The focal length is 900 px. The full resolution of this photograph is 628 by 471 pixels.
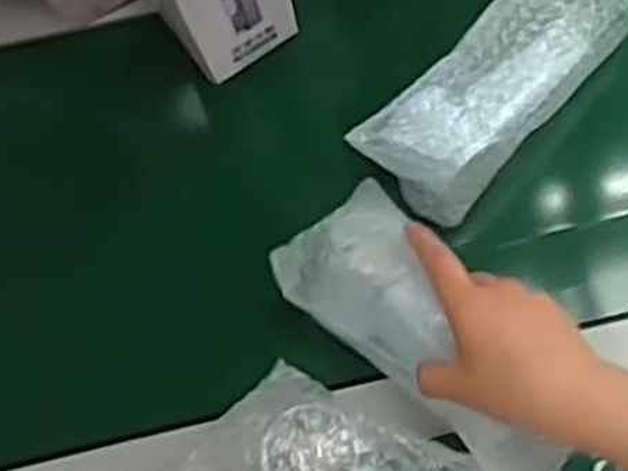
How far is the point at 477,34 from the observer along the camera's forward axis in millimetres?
566

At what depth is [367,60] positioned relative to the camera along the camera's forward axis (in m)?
0.798

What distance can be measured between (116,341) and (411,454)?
0.731 metres

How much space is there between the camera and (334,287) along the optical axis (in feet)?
1.700

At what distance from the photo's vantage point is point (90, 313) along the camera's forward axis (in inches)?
44.87

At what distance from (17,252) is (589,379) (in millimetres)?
825

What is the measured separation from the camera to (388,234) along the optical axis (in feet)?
1.728

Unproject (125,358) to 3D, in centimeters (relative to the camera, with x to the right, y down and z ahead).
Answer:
(-22.4, 15.1, 115.8)

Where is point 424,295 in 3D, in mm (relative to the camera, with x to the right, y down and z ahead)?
(62, 33, 499)

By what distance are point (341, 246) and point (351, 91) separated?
33.1 centimetres

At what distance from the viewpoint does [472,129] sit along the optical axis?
546mm

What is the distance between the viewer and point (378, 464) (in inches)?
18.95

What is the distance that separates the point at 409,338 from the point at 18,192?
2.224ft

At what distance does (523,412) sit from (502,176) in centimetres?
22.6

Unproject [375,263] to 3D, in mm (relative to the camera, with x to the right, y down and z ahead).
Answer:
(36, 16, 513)

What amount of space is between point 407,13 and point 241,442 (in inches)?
16.66

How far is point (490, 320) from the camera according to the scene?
1.440 ft

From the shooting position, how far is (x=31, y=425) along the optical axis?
1140mm
